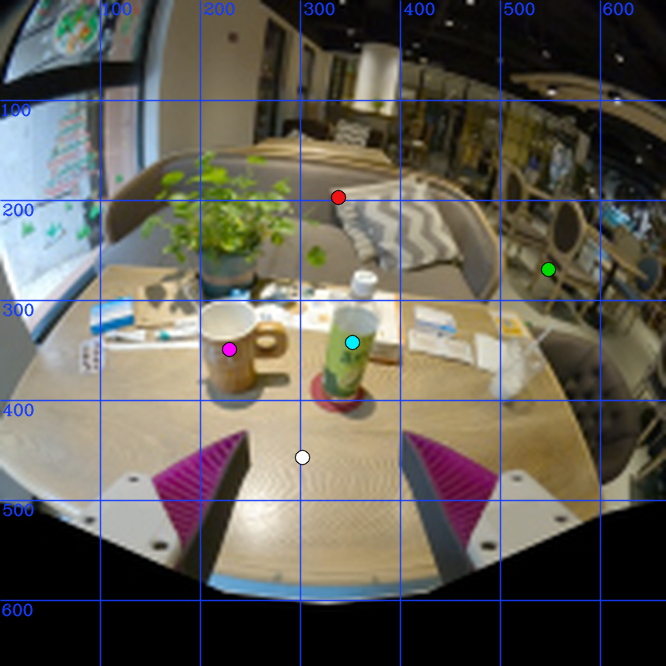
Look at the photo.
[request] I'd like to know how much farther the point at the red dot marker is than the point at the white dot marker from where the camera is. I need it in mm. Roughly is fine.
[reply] 992
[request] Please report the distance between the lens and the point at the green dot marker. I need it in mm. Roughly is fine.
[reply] 2916
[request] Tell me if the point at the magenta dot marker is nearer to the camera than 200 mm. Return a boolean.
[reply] false
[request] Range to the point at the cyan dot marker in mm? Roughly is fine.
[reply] 410
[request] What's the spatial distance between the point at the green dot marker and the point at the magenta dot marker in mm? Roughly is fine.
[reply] 3670
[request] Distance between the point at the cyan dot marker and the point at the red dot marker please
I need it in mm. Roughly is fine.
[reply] 1199
